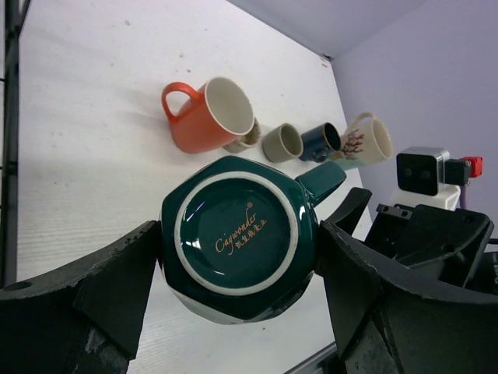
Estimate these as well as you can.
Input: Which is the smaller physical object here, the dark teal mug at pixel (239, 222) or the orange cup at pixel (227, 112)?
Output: the dark teal mug
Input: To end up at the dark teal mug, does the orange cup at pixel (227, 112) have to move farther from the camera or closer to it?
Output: closer
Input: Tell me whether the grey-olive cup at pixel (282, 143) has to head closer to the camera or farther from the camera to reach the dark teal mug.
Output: closer
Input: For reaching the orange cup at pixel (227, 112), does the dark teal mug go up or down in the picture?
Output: up
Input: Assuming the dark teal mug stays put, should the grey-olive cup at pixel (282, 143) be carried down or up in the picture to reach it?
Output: down
